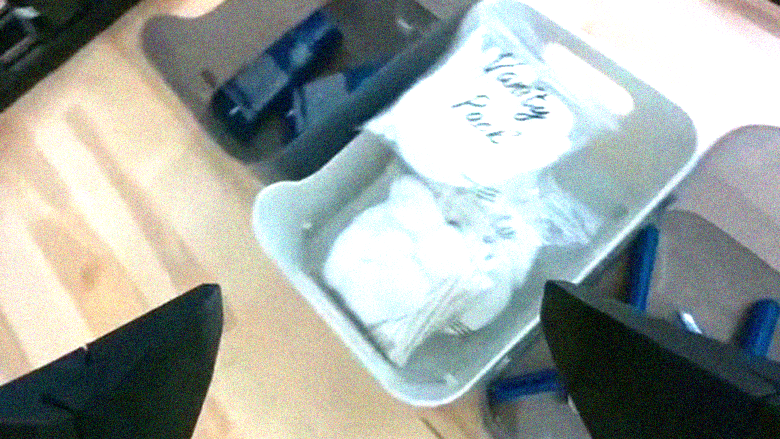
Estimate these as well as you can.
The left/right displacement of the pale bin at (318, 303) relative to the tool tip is 2.4 cm to the left.
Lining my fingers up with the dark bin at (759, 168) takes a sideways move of 19.2 cm to the right.
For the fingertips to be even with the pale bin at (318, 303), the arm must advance 11.4 cm.
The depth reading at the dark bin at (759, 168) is 24.1 cm.
